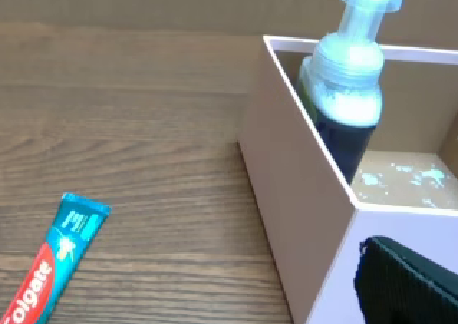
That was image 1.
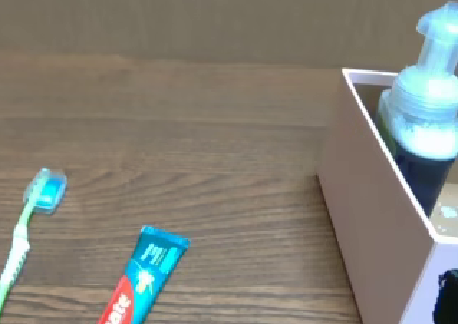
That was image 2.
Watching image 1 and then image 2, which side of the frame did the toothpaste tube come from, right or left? left
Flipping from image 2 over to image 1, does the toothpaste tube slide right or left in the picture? left
